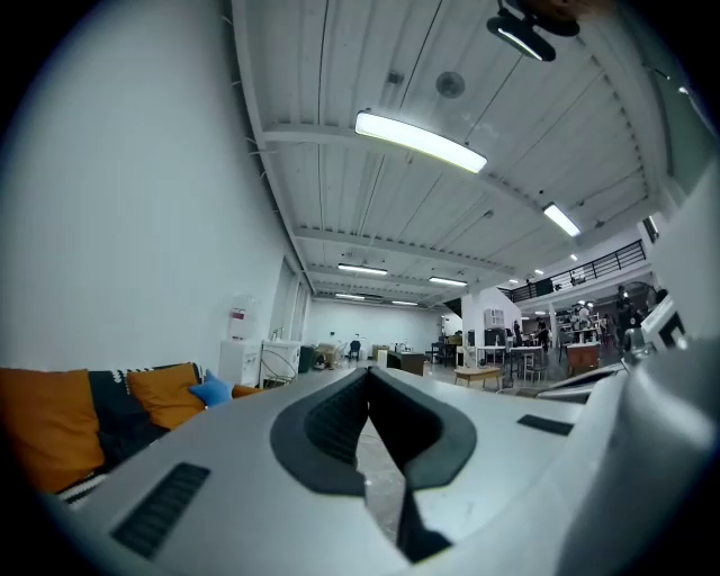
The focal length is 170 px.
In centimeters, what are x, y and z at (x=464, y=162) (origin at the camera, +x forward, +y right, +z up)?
(118.1, 88.3, 108.9)

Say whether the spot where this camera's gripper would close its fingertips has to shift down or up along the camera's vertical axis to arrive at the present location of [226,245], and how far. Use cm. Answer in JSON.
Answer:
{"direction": "up", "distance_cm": 42.9}

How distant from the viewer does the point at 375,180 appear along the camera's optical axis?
191.5 cm

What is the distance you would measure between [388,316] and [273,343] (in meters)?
3.746

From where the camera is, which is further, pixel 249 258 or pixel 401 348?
pixel 401 348

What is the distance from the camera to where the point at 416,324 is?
17.670 feet

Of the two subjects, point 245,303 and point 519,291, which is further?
point 519,291

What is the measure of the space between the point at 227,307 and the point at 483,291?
6092mm

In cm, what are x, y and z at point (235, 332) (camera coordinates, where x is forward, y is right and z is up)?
(145.1, -130.7, -48.2)

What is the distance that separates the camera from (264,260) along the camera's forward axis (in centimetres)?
227.0

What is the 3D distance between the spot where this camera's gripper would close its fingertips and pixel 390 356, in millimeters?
3664

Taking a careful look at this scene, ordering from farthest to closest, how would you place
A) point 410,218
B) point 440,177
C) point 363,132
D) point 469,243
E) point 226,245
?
1. point 469,243
2. point 410,218
3. point 440,177
4. point 226,245
5. point 363,132

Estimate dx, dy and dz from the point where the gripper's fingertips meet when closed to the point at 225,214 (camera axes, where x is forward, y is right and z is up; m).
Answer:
(1.113, -1.270, 0.700)

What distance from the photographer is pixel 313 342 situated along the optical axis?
502.6 cm

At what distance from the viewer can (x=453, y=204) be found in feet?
7.017

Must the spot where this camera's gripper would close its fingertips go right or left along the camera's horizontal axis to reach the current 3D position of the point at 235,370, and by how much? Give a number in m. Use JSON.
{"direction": "left", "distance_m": 1.237}

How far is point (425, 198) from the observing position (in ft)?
6.979

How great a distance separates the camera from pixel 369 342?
17.070 feet

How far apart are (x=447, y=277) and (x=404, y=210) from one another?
9.485 feet

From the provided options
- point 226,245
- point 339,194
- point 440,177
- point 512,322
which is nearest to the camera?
point 226,245

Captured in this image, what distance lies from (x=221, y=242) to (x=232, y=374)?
124.4cm

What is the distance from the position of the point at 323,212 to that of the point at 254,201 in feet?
3.554

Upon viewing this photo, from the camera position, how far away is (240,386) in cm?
101.0

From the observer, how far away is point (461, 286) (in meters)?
4.727

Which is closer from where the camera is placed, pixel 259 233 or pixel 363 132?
pixel 363 132

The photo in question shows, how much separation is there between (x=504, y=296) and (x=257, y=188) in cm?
693.0

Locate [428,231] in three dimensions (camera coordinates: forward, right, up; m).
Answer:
(2.848, 1.136, 0.966)
